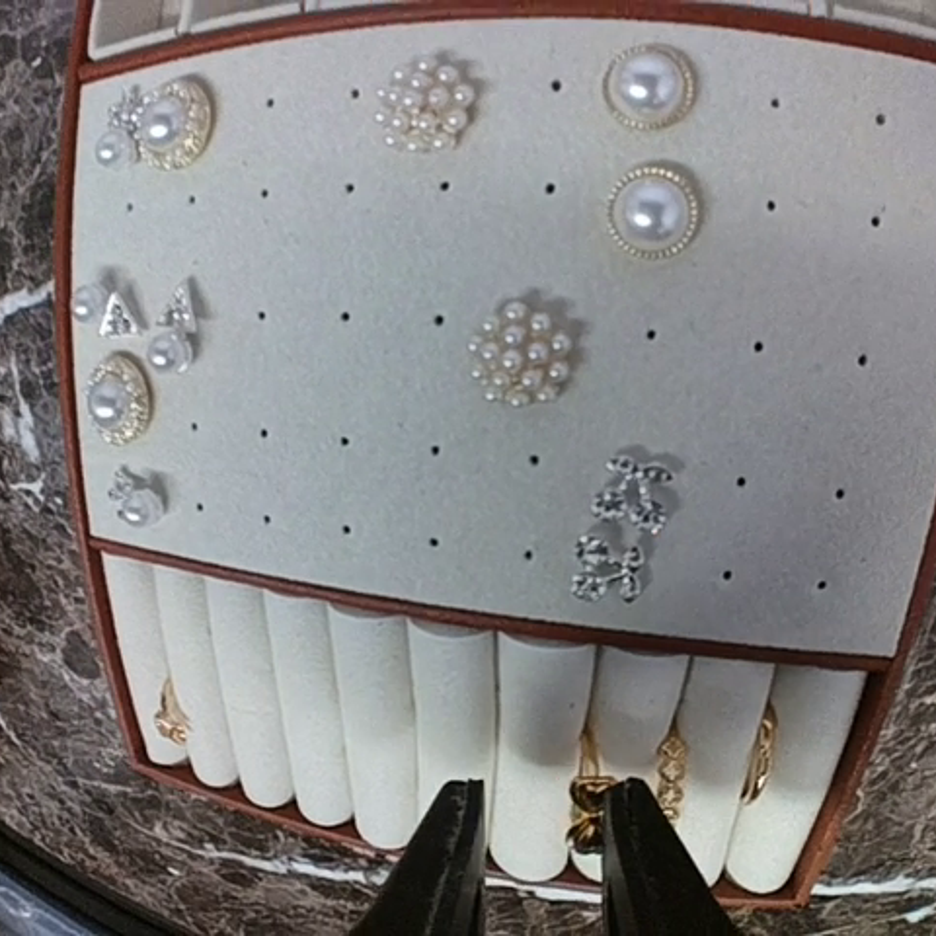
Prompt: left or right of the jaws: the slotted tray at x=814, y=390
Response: Right

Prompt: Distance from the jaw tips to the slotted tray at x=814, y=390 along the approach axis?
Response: 1.8 centimetres

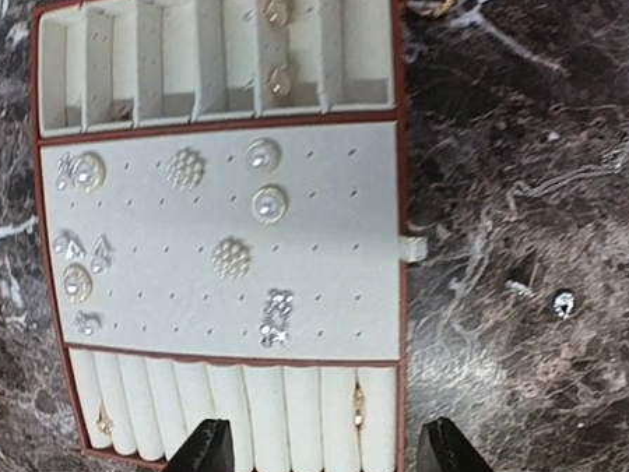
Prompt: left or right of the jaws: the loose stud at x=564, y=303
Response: Right

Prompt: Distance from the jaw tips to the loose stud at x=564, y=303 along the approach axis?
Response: 8.3 centimetres

